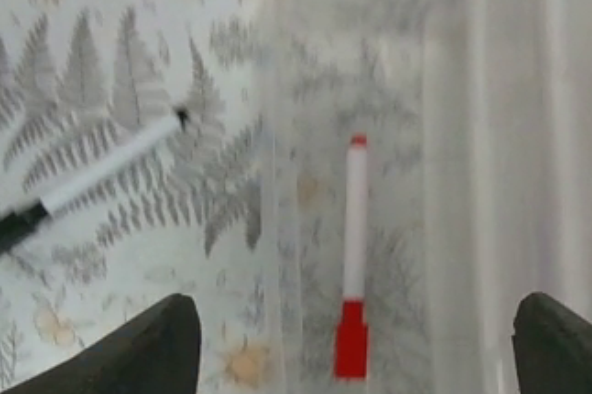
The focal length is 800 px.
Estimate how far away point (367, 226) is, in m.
0.353
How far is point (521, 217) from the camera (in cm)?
28.3
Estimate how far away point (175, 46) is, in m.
0.356
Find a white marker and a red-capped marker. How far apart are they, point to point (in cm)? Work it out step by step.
White marker: at (19, 222), depth ≈ 32.2 cm
Red-capped marker: at (354, 261), depth ≈ 34.1 cm
Difference across the image ≈ 13.8 cm
Depth difference = 34.1 − 32.2 = 1.9 cm
Total distance = √(difference across the image² + depth difference²) = √(13.8² + 1.9²) = 13.9 cm
